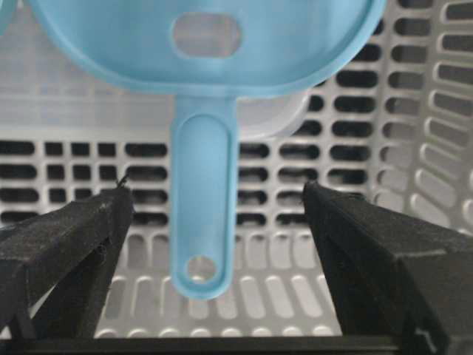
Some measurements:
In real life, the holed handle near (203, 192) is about 79mm long.
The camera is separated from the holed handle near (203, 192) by 177mm.
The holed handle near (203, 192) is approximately 25mm in width.
